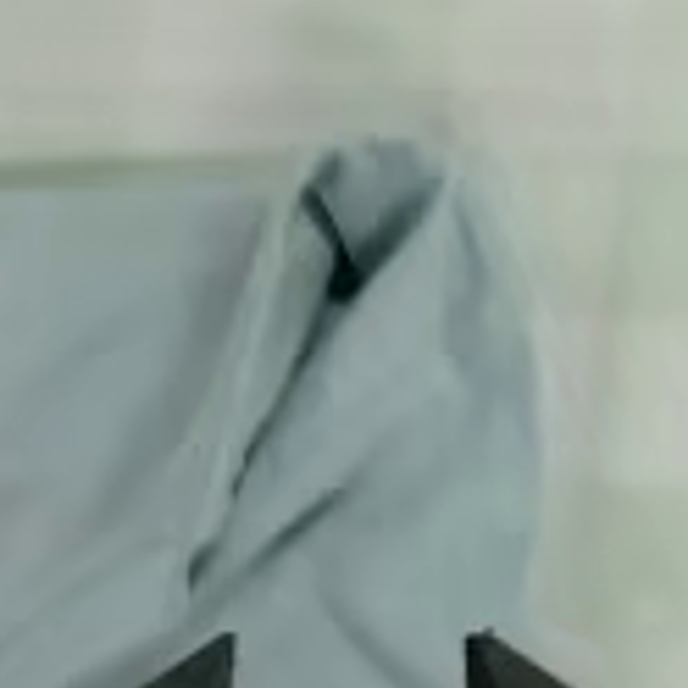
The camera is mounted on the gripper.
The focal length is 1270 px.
Give me the depth of point (402, 191).
A. 51 cm B. 31 cm
Answer:
B.
Give me the depth of point (235, 602).
A. 32 cm B. 213 cm C. 113 cm D. 60 cm
Answer:
A.
Give me the depth of point (640, 86).
A. 53 cm B. 30 cm C. 94 cm
Answer:
B.
Give me the depth of point (30, 535).
A. 33 cm B. 23 cm
Answer:
A.
Give me the depth of point (474, 13).
A. 16 cm B. 30 cm
Answer:
B.
Give me the depth of point (646, 524).
A. 30 cm B. 48 cm
Answer:
A.
Distance, point (474, 13) to point (646, 524)?
A. 5 cm B. 8 cm C. 19 cm D. 13 cm
Answer:
D.
